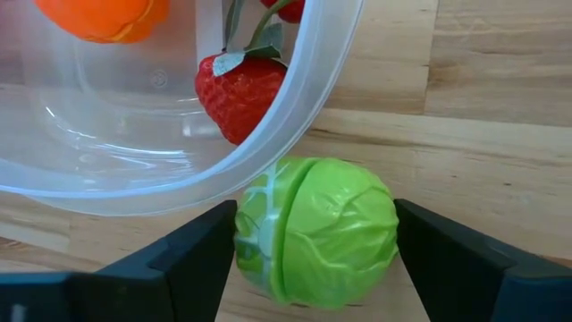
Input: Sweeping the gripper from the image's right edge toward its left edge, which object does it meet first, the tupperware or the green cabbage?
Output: The green cabbage.
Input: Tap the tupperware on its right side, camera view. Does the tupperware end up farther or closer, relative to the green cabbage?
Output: Farther.
